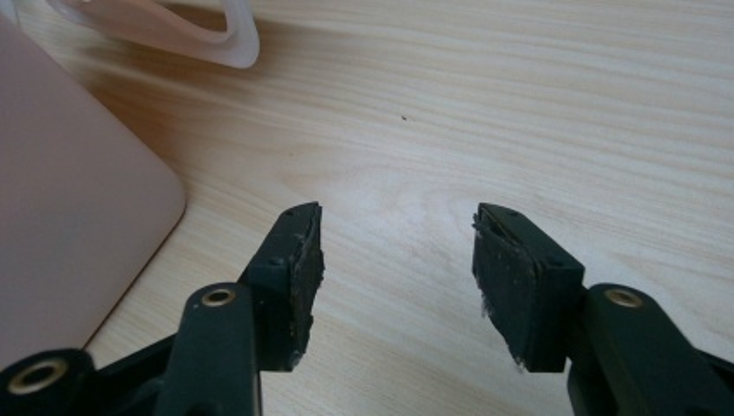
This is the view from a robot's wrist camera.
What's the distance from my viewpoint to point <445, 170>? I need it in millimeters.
The camera is 186 millimeters from point <445, 170>.
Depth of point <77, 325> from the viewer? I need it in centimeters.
Estimated at 16.3 centimeters.
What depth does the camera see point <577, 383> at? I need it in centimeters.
Point <577, 383> sits about 6.9 centimeters away.
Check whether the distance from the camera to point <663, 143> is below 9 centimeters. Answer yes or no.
no
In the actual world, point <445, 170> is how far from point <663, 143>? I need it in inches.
roughly 3.9 inches
